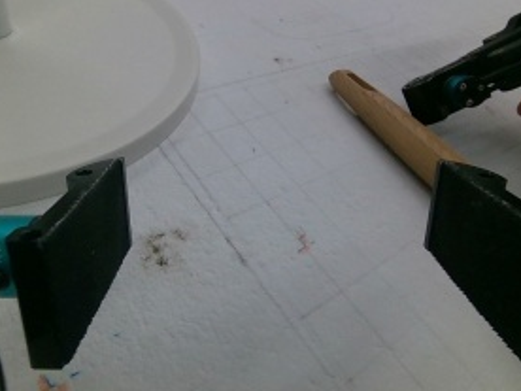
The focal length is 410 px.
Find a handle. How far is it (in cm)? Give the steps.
Pixel: (391, 127)
Edge pixels: (377, 137), (403, 110)
Apparent span = sqrt((403 - 377)^2 + (137 - 110)^2) = 37 px
True span: about 1.9 cm
Depth = focal length * true span / apparent span = 410 * 1.9 / 37 = 21.1 cm
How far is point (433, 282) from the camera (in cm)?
16.5
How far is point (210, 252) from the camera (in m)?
0.155
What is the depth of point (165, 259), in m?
0.148
